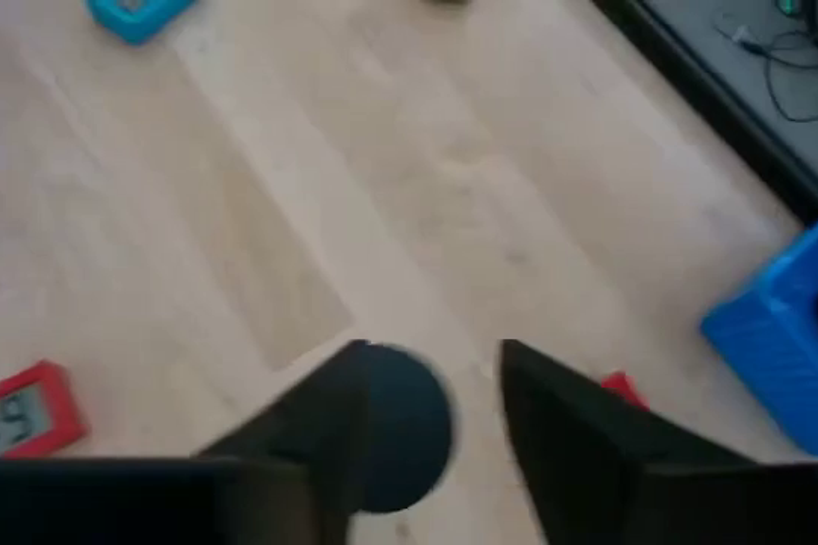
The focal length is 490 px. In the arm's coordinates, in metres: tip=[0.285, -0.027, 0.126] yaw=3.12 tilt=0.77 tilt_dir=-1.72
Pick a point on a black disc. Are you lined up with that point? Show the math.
Black disc: pixel (406, 424)
Going straight down, the gripper lands at: (409, 384)
Offset right in the image ~ -0.001 m
Offset up in the image ~ -0.011 m
Image right, in the arm's axes = (cos(yaw), sin(yaw)) = (cos(3.12), sin(3.12)) = (-1.000, 0.022)
Image up, in the arm's axes = (-sin(yaw), cos(yaw)) = (-0.022, -1.000)
Move = offset right * image right + offset up * image up = -0.001 * (-1.000, 0.022) + (-0.011) * (-0.022, -1.000) = (0.001, 0.011) m
New position = tip + move = (0.285, -0.027) + (0.001, 0.011) = (0.286, -0.016) m
Distance to move = sqrt(0.001**2 + 0.011**2) = 0.011 m
Lined up (within 0.02 m)? 0.011 < 0.02, so yes
